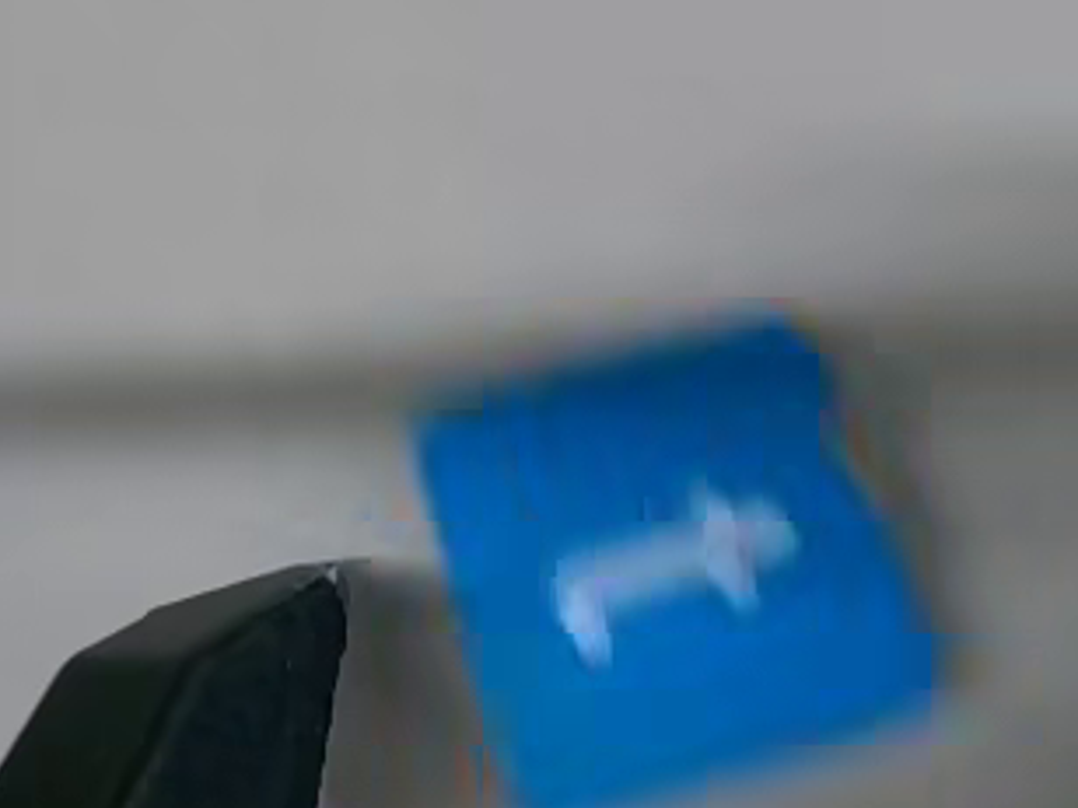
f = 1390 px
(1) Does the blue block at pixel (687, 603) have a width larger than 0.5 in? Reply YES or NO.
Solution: YES
